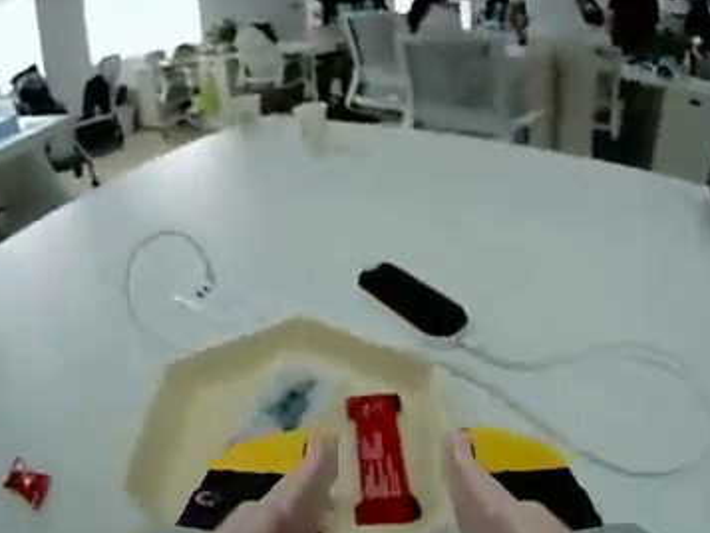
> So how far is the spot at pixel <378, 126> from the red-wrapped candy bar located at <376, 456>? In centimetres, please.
77.1 cm
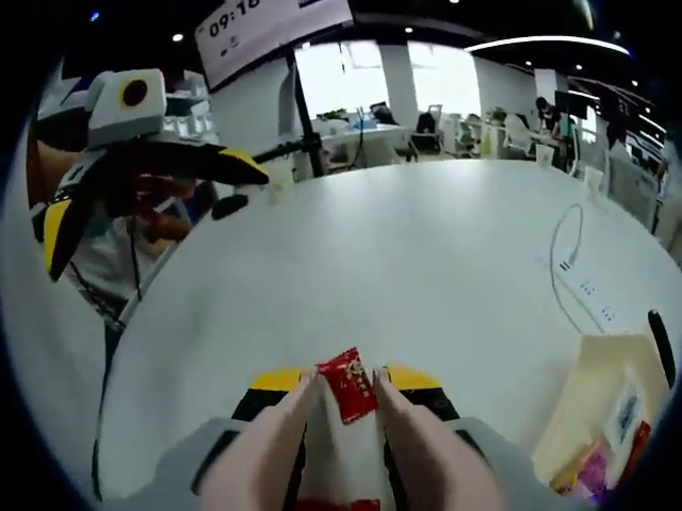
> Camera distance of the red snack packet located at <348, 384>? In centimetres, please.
12.9 cm
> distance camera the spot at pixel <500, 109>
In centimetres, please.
237.9 cm
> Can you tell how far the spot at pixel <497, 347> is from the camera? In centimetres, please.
13.2 cm
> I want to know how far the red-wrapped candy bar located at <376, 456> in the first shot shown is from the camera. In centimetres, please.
24.1 cm
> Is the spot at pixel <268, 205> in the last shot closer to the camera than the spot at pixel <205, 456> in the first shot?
nope
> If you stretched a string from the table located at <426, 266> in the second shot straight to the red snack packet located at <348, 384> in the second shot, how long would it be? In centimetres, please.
14.2 cm
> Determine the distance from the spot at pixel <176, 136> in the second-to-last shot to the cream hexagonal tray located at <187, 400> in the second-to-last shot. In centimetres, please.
422.0 cm
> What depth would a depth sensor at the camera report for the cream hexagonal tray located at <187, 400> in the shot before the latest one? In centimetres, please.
28.8 cm
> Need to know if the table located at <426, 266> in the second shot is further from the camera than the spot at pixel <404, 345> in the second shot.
yep
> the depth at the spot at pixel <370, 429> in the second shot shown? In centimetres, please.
10.9 cm
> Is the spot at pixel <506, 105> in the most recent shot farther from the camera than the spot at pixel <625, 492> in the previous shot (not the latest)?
yep
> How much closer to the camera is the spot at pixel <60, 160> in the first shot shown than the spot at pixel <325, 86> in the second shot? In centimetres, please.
149.6 cm
